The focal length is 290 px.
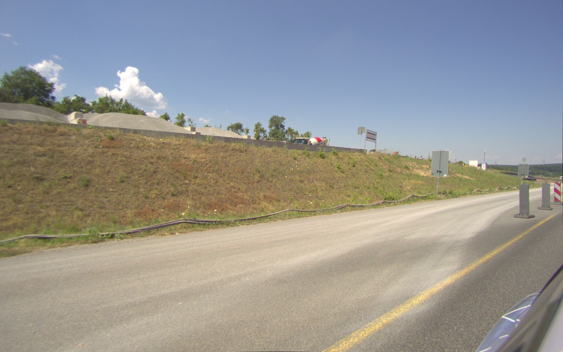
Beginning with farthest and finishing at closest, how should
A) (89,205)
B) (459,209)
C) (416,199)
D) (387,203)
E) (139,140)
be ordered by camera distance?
1. (416,199)
2. (387,203)
3. (139,140)
4. (459,209)
5. (89,205)

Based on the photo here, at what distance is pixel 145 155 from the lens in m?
13.2

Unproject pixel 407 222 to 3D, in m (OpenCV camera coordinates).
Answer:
(4.06, 1.51, 9.12)

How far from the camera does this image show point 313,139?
53043 mm

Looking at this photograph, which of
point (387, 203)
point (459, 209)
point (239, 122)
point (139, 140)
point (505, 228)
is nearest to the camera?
point (505, 228)

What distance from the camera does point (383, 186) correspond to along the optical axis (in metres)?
22.2

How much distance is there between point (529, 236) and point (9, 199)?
46.4 feet

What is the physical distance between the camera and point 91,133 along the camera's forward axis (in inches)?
511

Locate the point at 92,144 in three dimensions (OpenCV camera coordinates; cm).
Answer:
(-792, -115, 1243)

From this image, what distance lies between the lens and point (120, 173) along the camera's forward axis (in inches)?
451

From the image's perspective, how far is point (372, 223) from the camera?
9.09 metres

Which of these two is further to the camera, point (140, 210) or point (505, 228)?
point (140, 210)

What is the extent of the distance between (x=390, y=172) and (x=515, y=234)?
62.7 ft

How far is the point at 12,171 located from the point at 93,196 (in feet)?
8.34

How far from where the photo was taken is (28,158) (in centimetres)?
1031

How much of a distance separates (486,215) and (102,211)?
13476 mm

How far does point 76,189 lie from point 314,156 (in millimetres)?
15279

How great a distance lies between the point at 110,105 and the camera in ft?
226

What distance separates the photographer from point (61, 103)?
72479 millimetres

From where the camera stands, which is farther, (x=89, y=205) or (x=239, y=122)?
(x=239, y=122)

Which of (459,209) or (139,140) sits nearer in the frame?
(459,209)

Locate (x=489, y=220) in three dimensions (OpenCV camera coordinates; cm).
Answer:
(701, 152, 966)

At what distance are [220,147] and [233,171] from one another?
225 cm
